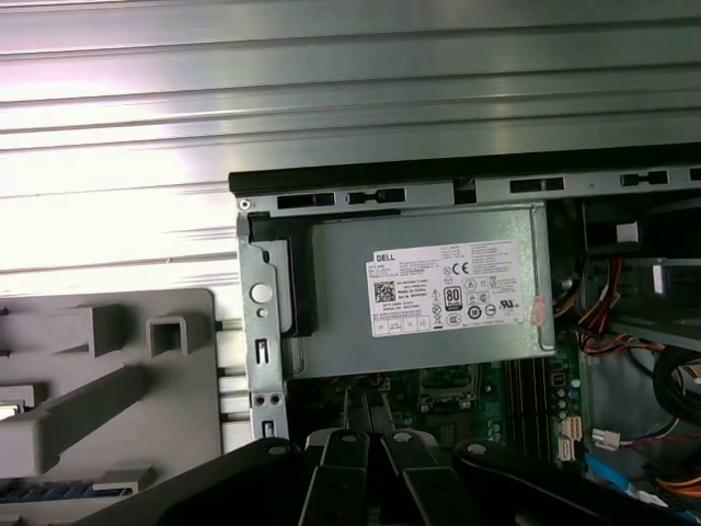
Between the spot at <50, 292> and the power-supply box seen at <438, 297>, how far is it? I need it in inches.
13.1 inches.

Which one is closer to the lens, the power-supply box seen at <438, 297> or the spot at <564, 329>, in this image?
The power-supply box seen at <438, 297>.

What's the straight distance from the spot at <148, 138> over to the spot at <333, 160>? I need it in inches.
6.2 inches.

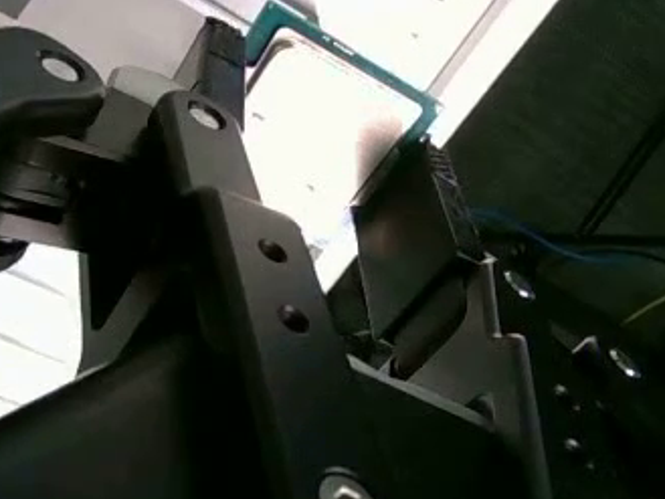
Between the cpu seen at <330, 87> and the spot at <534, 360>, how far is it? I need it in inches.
2.6 inches.

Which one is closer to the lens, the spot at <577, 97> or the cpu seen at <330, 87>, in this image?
The cpu seen at <330, 87>.

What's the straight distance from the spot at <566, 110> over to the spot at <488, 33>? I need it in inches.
39.5 inches.

